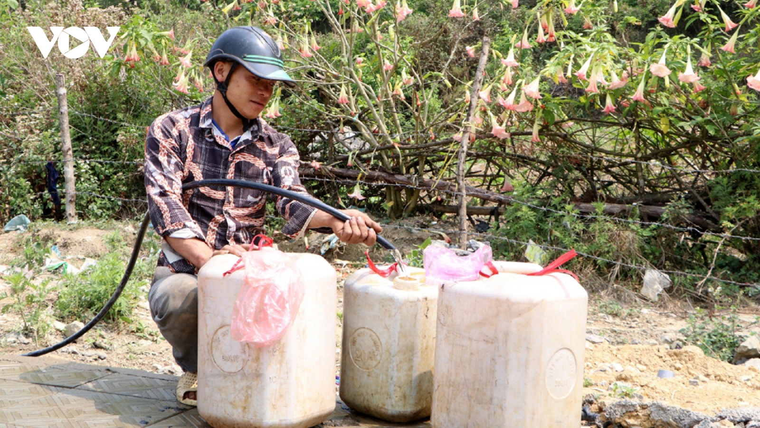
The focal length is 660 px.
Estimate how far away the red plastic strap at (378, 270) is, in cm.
260.7
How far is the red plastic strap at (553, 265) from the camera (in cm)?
224.8
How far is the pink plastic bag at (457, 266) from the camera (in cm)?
227.9
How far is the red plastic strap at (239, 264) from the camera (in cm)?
243.2
